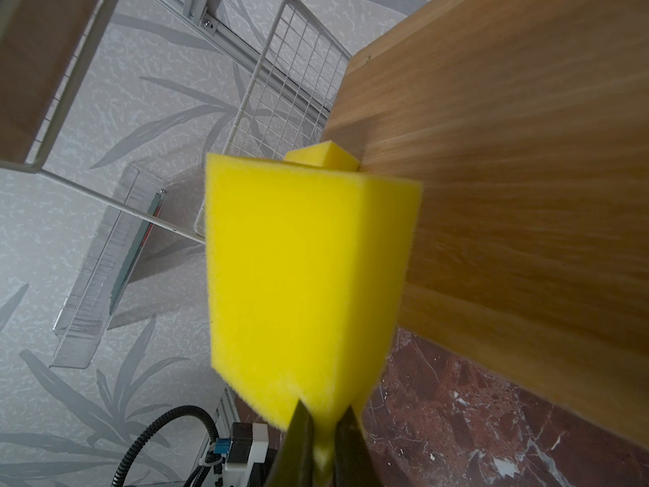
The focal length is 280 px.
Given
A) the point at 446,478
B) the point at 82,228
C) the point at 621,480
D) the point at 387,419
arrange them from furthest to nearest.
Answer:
the point at 82,228, the point at 387,419, the point at 446,478, the point at 621,480

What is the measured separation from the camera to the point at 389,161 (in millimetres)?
169

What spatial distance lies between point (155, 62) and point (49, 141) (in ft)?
1.73

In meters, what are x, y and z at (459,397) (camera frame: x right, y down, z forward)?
(0.156, 0.168, 0.329)

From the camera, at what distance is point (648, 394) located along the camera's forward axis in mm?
66

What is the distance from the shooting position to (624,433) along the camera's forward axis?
67mm

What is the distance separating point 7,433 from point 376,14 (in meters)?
1.00

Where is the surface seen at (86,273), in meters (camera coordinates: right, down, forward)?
(-0.485, 0.057, 0.565)

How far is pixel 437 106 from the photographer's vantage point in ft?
0.50

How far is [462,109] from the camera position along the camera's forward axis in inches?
5.46

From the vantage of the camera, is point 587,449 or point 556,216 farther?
point 587,449

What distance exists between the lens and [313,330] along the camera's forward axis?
78 mm

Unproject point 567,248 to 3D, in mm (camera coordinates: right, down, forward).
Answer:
(74, 2, 88)

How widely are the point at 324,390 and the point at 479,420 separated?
1.036ft

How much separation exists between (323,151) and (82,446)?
879 millimetres

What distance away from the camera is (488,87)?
5.15 inches

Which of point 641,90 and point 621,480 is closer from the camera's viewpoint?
point 641,90

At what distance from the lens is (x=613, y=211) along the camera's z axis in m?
0.08

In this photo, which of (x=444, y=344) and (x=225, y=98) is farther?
(x=225, y=98)

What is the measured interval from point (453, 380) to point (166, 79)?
0.70 metres

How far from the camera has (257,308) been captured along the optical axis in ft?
0.31

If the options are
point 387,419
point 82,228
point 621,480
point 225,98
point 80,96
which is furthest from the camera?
point 225,98

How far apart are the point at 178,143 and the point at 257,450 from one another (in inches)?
22.04
